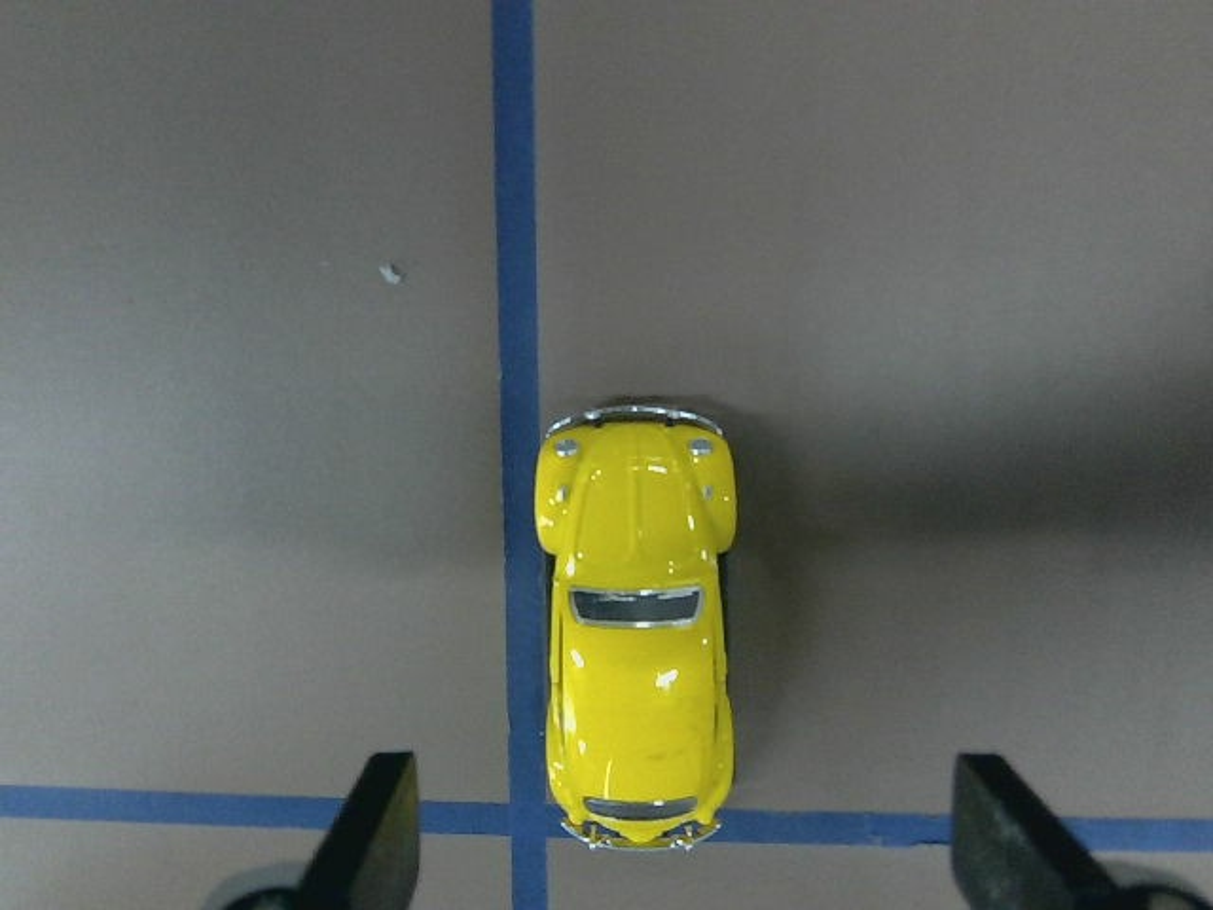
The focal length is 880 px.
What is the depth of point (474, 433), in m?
0.22
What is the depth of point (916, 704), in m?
0.23
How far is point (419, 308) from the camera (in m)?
0.22
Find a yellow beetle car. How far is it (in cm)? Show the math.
Location: (633, 478)
Endpoints: (635, 404), (635, 848)
Apparent size = 848 - 404 = 444 px
Physical size: about 10.6 cm
Distance from the camera = focal length * physical size / apparent size = 880 * 10.6 / 444 = 21.0 cm
